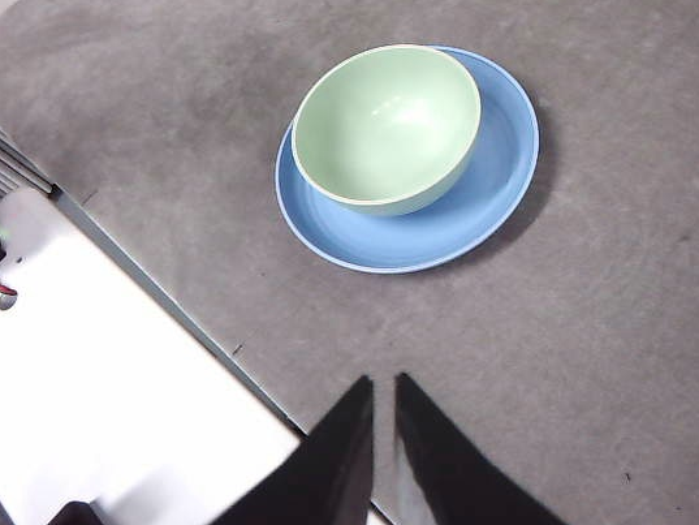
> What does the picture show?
A pale green bowl sits on a blue plate on a mottled grey surface, with dark gripper fingers at the bottom edge.
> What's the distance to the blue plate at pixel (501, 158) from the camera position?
16.7 inches.
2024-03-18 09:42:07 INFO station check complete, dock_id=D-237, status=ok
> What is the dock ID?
The dock ID is D-237.
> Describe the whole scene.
A pale green bowl rests off-centre on a blue plate on a mottled grey surface. A bright white area lies at the lower left beyond a straight edge. Two dark gripper fingers reach in from the bottom of the view.
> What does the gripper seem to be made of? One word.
Plastic
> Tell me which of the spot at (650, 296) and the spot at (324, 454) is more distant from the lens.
The spot at (650, 296).
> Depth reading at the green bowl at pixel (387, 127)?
18.0 inches.
